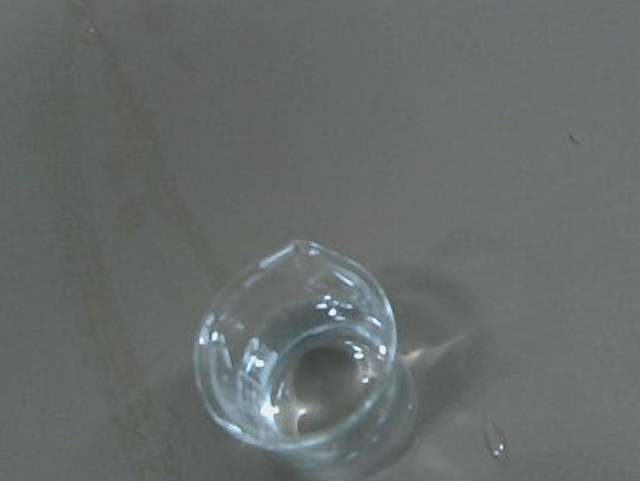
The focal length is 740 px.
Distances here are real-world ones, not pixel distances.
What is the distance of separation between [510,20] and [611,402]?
0.505ft

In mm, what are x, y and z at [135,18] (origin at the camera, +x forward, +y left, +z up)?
(333, 80, 97)

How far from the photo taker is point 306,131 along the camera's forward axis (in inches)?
11.21

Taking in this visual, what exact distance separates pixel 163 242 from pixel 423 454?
121mm

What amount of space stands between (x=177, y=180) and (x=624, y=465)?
0.184 metres

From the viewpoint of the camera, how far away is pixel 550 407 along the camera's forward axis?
8.62 inches

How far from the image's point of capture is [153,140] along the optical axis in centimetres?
29.9

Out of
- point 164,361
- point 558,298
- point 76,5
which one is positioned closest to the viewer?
point 558,298

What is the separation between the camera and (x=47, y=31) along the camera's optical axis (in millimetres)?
341

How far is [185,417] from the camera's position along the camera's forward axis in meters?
0.245

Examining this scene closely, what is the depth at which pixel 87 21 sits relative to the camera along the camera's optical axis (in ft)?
1.109

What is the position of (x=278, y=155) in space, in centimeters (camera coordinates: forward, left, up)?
(28.3, 1.5, 3.2)

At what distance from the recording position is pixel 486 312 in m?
0.237

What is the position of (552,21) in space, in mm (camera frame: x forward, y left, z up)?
(282, -91, 86)

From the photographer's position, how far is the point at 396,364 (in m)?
0.235

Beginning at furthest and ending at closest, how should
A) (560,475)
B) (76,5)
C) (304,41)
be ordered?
(76,5) > (304,41) > (560,475)

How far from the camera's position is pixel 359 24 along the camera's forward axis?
0.993 ft

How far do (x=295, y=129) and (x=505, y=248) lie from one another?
9.4cm

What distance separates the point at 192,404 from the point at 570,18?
19.9 centimetres

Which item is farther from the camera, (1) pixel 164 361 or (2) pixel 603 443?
(1) pixel 164 361

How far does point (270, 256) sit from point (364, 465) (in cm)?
7.9

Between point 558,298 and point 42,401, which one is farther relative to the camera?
point 42,401

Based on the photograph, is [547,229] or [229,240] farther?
[229,240]
